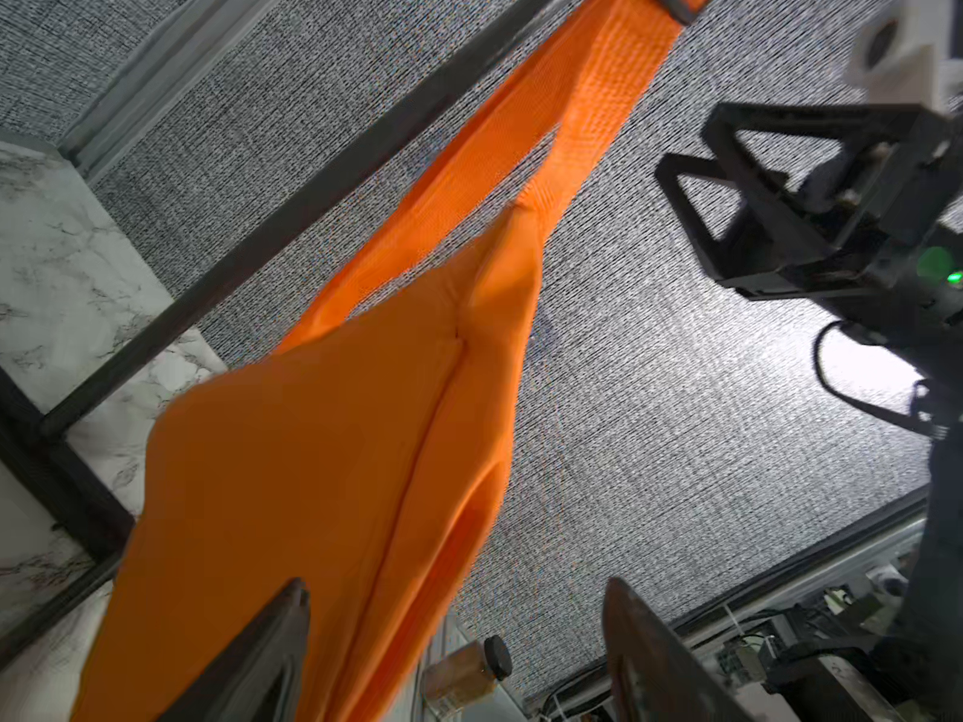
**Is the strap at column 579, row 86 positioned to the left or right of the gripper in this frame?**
right

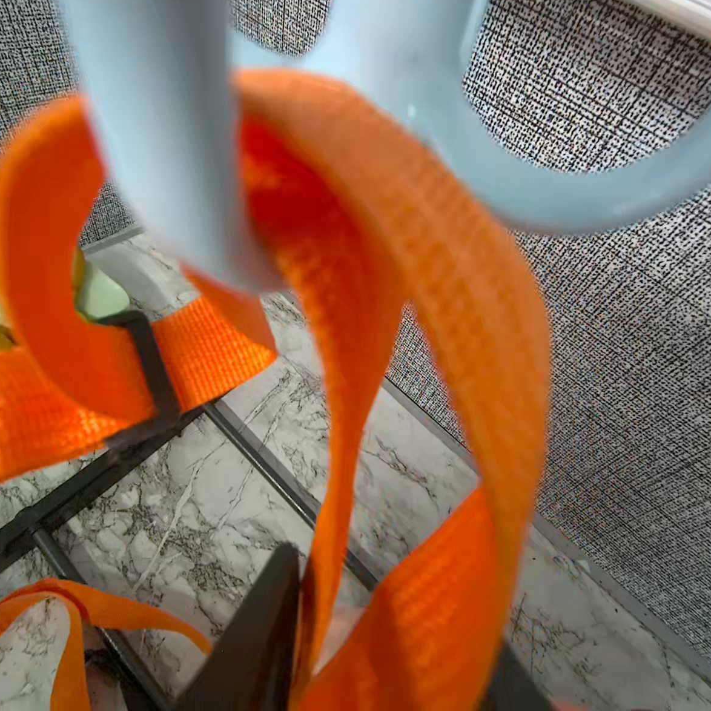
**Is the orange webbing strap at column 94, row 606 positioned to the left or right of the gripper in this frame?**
left

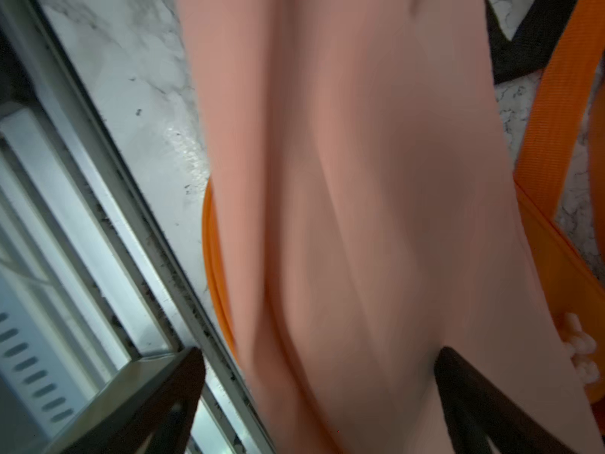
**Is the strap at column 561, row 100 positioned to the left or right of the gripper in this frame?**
right

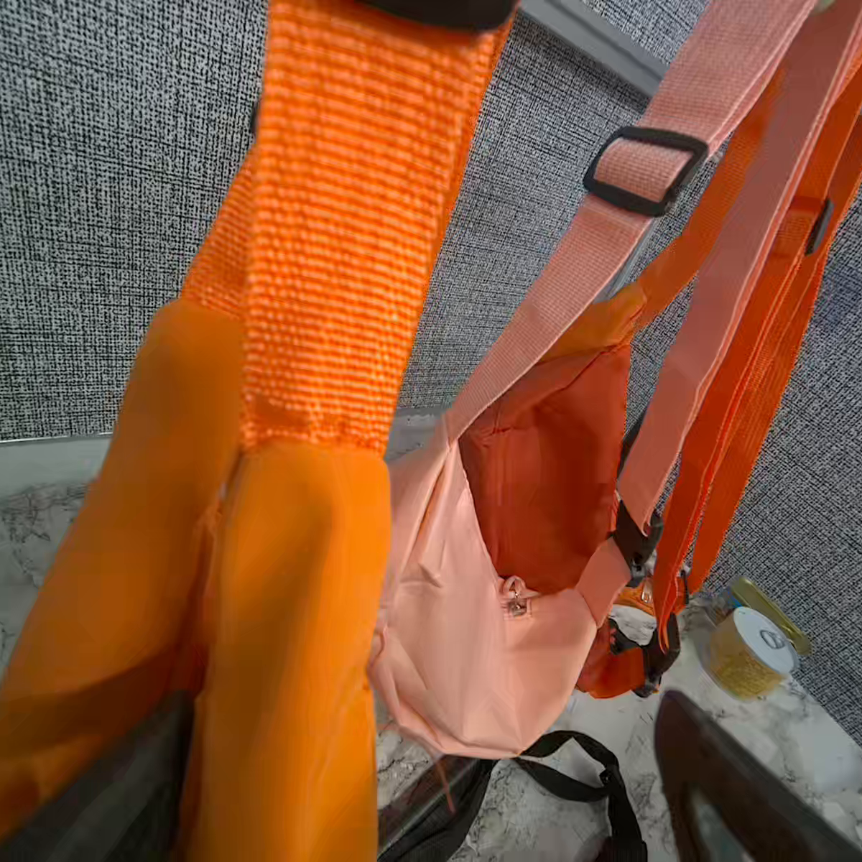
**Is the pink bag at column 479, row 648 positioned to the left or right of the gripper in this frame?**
right

